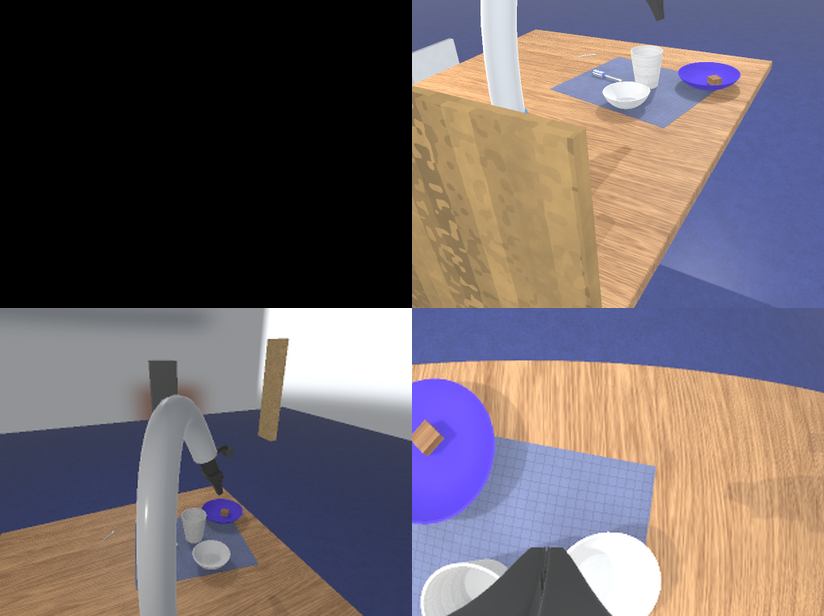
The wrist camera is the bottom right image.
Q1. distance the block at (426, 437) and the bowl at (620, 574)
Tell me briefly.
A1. 11.2 inches or so.

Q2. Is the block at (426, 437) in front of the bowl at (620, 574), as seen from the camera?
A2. Yep

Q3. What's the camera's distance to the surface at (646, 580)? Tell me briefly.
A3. About 12.5 inches from the camera.

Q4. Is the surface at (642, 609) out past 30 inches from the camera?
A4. Nope

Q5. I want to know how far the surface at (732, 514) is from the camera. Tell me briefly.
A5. The camera is 15.3 inches from the surface at (732, 514).

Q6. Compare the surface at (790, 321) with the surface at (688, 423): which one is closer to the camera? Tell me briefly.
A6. Going with the surface at (688, 423).

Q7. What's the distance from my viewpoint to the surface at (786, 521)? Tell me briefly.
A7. The camera is 16.4 inches from the surface at (786, 521).

